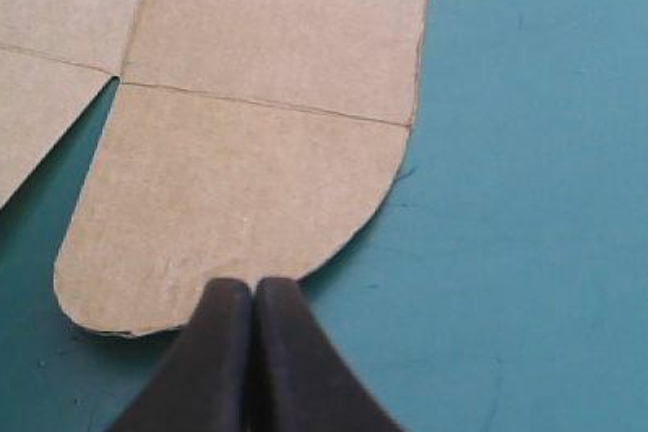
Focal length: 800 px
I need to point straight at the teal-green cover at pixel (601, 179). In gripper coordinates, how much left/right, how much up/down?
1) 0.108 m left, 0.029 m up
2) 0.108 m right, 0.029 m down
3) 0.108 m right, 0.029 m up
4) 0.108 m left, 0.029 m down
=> 2) 0.108 m right, 0.029 m down
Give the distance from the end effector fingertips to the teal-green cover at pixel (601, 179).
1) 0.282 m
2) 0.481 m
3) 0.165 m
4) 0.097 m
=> 3) 0.165 m
